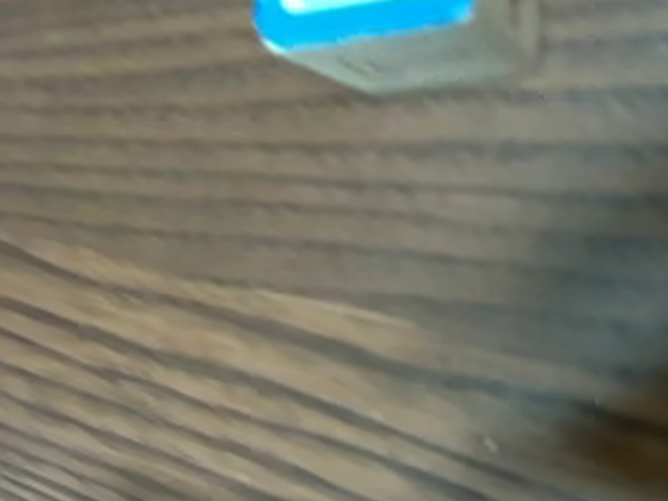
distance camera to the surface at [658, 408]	11.7 cm
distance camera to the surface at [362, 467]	13.8 cm
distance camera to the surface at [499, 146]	12.9 cm
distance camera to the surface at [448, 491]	13.1 cm
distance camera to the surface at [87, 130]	16.8 cm
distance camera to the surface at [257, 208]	14.9 cm
